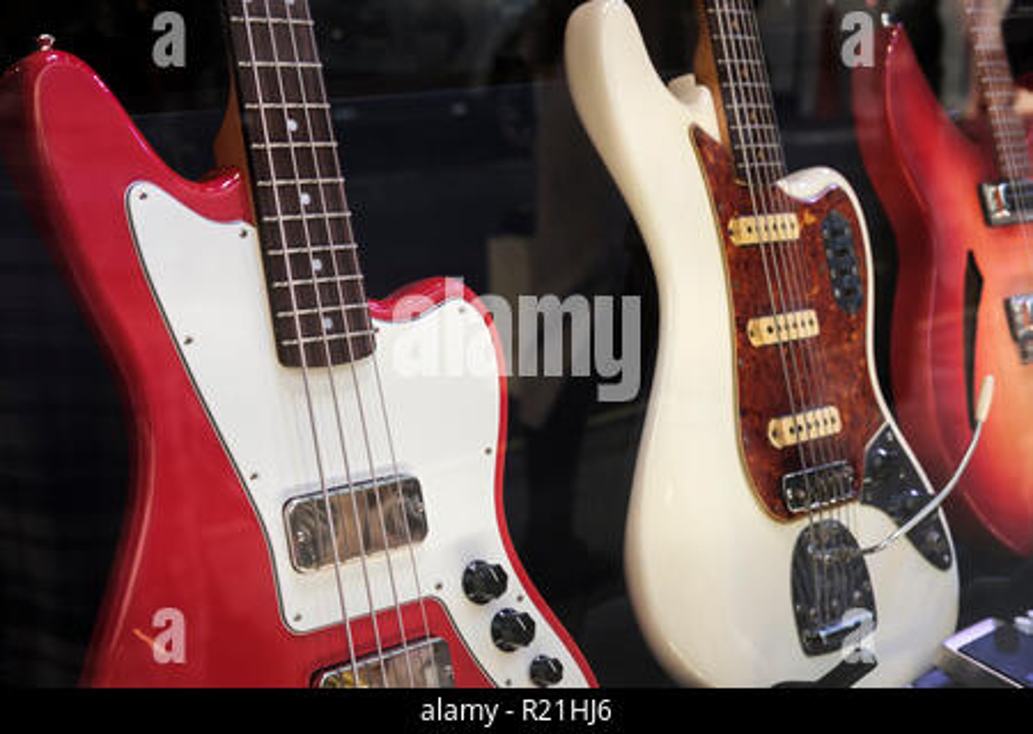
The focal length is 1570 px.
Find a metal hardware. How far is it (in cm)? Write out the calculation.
Pixel: (903, 496)
Edge pixels: (873, 441), (944, 569)
Size in pixels = √((944 - 873)² + (569 - 441)²) = 146 px
Physical size ≈ 10.9 cm
Depth = focal length × physical size / size in pixels = 1570 × 10.9 / 146 = 117.2 cm
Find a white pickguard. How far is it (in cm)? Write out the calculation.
Pixel: (283, 432)
Edge pixels: (131, 189), (572, 684)
Size in pixels = √((572 - 131)² + (684 - 189)²) = 663 px
Physical size ≈ 40.0 cm
Depth = focal length × physical size / size in pixels = 1570 × 40.0 / 663 = 94.7 cm
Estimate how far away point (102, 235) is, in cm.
88.2
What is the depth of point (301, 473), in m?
0.935
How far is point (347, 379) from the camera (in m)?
0.957
